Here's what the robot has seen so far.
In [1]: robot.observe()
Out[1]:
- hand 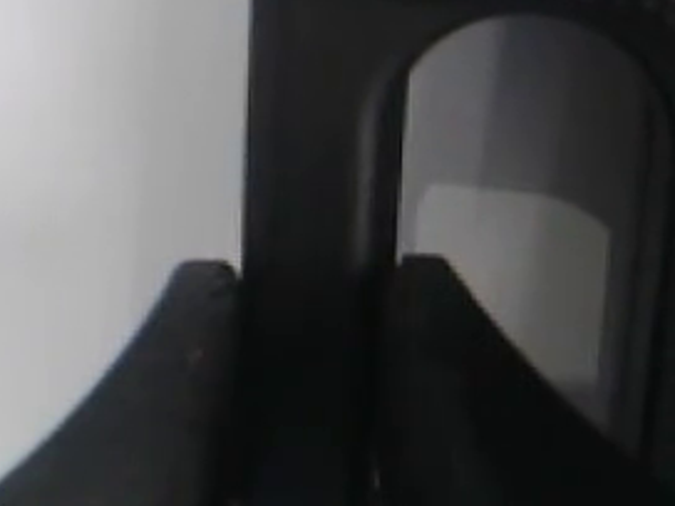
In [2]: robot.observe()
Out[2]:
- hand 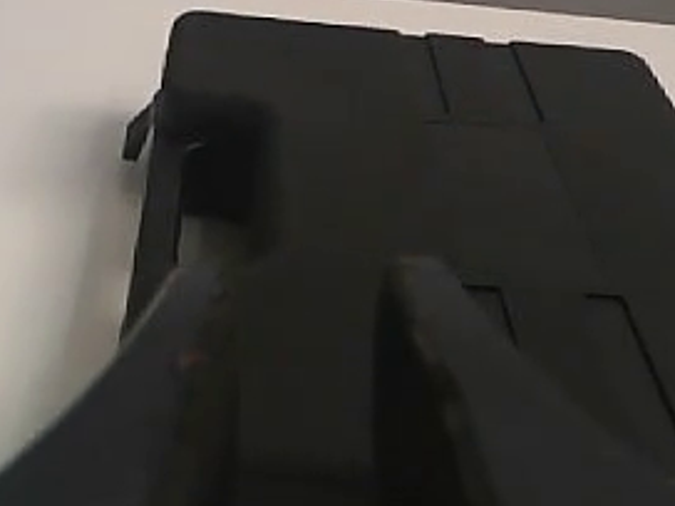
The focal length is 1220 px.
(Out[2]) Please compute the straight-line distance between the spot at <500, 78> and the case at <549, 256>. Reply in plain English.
Measured point to point, the spot at <500, 78> and the case at <549, 256> are 4.8 in apart.
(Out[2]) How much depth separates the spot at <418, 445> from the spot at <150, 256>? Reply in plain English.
Taking the spot at <418, 445> as the reference, the spot at <150, 256> is farther away by 12.2 in.
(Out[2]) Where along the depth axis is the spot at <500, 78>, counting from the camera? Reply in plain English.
Seen from the camera, the spot at <500, 78> lies at a depth of 19.1 in.
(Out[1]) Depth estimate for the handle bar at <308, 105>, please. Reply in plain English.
In camera coordinates, the handle bar at <308, 105> has a depth of 4.4 in.
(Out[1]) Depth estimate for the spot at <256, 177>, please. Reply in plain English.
The distance from the camera to the spot at <256, 177> is 4.6 in.
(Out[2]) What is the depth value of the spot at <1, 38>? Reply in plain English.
The distance from the camera to the spot at <1, 38> comes out to 23.0 in.
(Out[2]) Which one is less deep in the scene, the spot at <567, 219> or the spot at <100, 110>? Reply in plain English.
Looking at the spot at <567, 219> and the spot at <100, 110>, what sits nearer the lens is the spot at <567, 219>.
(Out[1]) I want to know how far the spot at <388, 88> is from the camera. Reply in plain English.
The estimated depth of the spot at <388, 88> from the camera is 4.4 in.
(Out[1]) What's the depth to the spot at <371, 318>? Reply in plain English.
The spot at <371, 318> lies at roughly 4.6 in from the camera.
